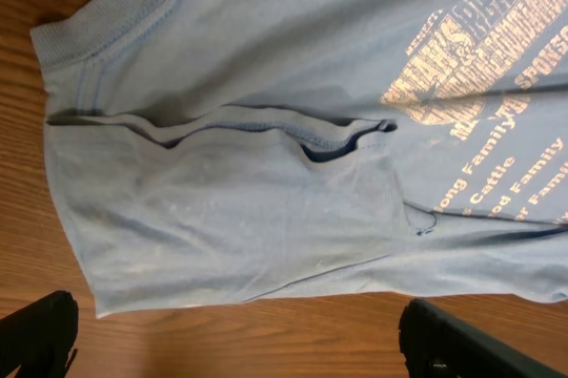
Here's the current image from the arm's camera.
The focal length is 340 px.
The T-shirt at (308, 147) sits 0.121m from the gripper's fingertips.
The lateral move that lines the hand up with the ribbed hem is 0.077m to the left.
The along-axis distance from the fingertips to the ribbed hem works out to 0.097m.
In the gripper frame, the vertical correction needed to align with the ribbed hem is 0.066m up.
